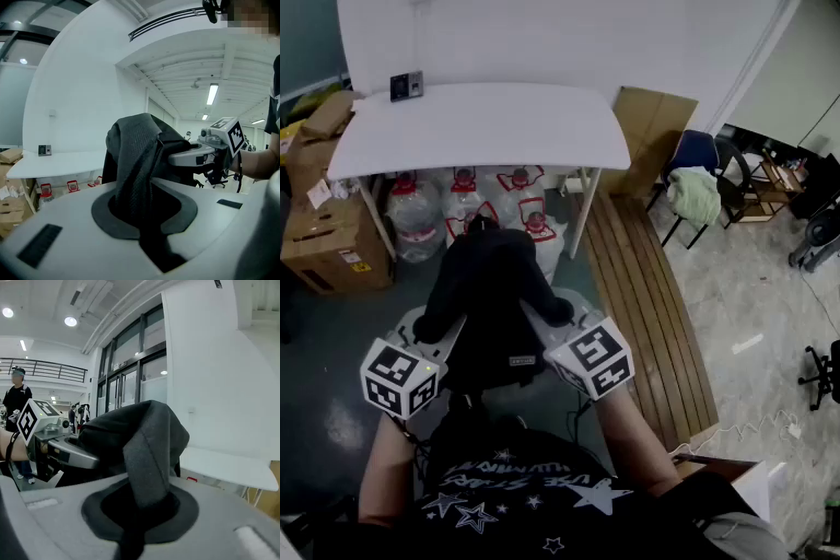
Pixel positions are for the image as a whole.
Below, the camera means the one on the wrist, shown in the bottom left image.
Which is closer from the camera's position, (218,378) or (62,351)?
(218,378)

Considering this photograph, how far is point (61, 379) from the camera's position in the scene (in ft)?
11.437

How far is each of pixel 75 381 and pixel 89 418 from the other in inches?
84.46

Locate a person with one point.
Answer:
(15, 402)

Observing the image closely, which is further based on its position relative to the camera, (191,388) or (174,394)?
(174,394)

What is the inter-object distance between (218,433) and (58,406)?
8516 millimetres

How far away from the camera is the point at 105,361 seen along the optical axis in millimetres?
3640

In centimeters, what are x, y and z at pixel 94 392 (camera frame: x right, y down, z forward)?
(-190.8, -115.8, 374.7)

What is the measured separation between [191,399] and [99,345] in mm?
4620

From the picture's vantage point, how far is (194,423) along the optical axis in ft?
3.801

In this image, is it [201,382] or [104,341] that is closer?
[201,382]

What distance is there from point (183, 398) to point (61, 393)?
5.908 meters

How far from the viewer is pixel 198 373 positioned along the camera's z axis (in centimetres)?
111.7

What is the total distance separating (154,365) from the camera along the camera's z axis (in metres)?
2.028

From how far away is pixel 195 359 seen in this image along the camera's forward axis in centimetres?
112.5

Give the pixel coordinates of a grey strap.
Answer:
(148,449)

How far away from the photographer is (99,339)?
335.6cm

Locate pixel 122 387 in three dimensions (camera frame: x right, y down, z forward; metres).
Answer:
(-0.496, -0.944, 2.706)

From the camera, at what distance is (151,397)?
80.43 inches
